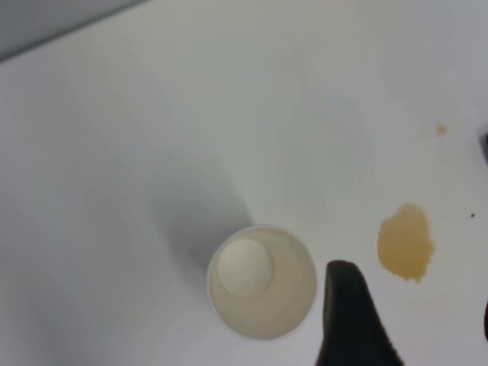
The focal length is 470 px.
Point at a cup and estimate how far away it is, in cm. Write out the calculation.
Pixel: (261, 276)
Endpoints: (223, 243), (301, 322)
Size in the image = sqrt((301 - 223)**2 + (322 - 243)**2) = 111 px
Physical size ~ 10.5 cm
Distance = focal length * physical size / size in the image = 470 * 10.5 / 111 = 44.5 cm
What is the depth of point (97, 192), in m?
0.451
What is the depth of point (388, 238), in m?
0.495
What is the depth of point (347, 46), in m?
0.496
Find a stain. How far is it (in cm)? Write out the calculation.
Pixel: (406, 247)
Endpoints: (394, 273), (419, 207)
Size in the image = sqrt((419 - 394)**2 + (273 - 207)**2) = 71 px
Physical size ~ 7.5 cm
Distance = focal length * physical size / size in the image = 470 * 7.5 / 71 = 49.6 cm
